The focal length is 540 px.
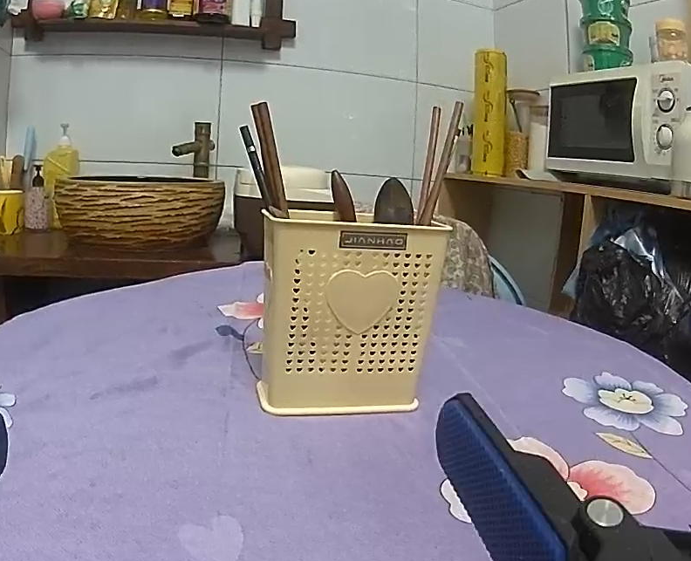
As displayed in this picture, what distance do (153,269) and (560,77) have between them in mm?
1084

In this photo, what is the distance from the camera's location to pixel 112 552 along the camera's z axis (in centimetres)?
22.8

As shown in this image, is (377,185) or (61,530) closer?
(61,530)

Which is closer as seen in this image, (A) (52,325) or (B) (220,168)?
(A) (52,325)

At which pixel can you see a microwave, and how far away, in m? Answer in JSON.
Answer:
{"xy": [627, 132], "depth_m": 1.026}

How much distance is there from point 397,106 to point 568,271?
68.9cm

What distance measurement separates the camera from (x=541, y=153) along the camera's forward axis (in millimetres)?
1334

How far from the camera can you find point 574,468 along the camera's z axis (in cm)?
36.1

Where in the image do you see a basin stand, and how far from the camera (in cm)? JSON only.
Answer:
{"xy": [17, 257], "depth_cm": 87.1}

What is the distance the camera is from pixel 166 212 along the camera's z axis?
99.3 centimetres

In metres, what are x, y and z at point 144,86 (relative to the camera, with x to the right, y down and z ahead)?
(-0.524, -0.523, 1.296)

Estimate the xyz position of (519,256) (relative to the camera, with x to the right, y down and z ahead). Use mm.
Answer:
(532, -67, 1568)

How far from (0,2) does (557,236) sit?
1506 millimetres

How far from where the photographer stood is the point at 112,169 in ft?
4.31

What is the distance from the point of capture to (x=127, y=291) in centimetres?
68.7

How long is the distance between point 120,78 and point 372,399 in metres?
1.22

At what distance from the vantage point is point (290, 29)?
4.431 feet

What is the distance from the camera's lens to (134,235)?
0.98 metres

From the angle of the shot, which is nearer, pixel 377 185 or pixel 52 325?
pixel 52 325

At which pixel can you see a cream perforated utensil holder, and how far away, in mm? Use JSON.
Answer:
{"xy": [352, 315], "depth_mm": 407}
